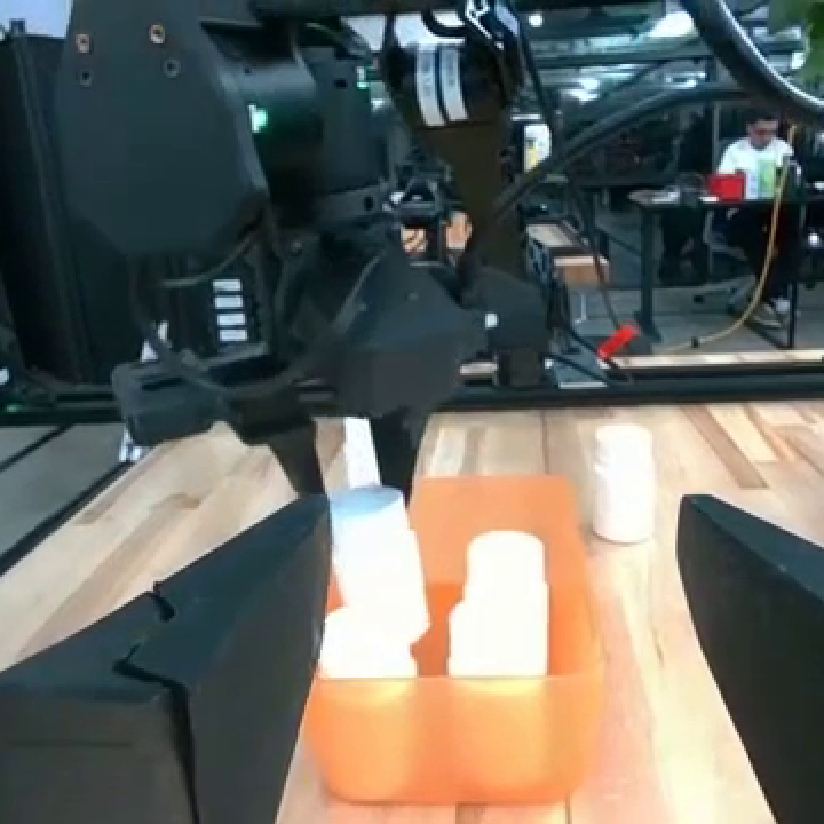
- Please say if the bottle at x=626, y=484 is on the left or right of the tool. Tell me briefly.
- The answer is right.
- Please say if the orange basket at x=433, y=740 is on the left or right of the tool. Tell me briefly.
- The answer is left.
- How far forward must the end effector still travel before its fingertips come level with the bottle at x=626, y=484? Tell me briefly.
- Around 340 millimeters to go.
- Tell me whether the jaws would still fall short of the orange basket once pushed 80 millimeters along their axis.
- Yes.
- Which way, up or down in its own camera frame, should the end effector shift to point directly at the orange basket? Tell me briefly.
- Down, in its own frame.
